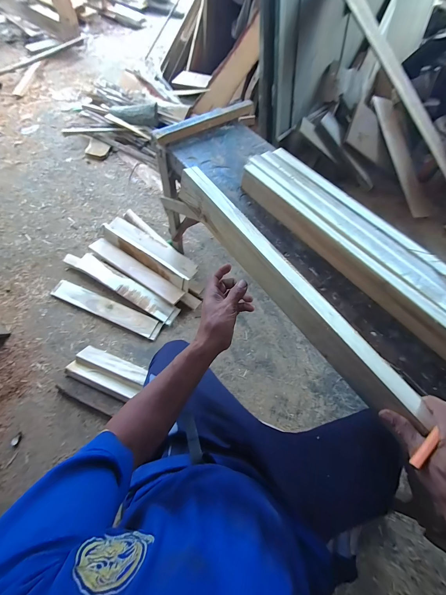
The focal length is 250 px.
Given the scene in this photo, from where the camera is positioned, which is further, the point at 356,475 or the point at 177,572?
the point at 356,475

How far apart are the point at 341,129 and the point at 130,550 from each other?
161.5cm

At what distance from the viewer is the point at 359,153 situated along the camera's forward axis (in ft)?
4.060

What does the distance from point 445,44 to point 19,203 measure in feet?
7.392

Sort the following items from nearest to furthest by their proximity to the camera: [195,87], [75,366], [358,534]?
[358,534] → [75,366] → [195,87]

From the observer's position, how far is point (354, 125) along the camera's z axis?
120.8 centimetres

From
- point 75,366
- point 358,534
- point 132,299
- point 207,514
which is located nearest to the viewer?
point 207,514

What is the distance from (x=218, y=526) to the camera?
305 millimetres

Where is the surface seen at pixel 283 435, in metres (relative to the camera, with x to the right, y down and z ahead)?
(0.138, 0.317, 0.566)

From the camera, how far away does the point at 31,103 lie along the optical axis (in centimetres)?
153.8

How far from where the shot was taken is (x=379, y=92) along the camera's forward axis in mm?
1434

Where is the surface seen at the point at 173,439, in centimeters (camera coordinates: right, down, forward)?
(-10.4, 30.0, 52.5)

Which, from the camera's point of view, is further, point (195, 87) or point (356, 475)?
point (195, 87)

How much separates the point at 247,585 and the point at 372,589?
0.731 meters

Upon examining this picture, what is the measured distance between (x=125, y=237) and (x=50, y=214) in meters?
0.465

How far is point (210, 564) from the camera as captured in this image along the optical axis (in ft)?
0.814

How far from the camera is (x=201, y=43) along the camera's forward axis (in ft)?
4.575

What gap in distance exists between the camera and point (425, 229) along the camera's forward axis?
4.029 feet

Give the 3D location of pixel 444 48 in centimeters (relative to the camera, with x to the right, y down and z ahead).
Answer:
(112.5, -126.2, 125.6)

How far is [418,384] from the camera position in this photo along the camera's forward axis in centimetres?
42.0

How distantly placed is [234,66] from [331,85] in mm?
494

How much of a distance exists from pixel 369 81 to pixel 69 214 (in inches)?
68.18

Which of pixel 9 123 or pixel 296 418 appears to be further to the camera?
pixel 9 123
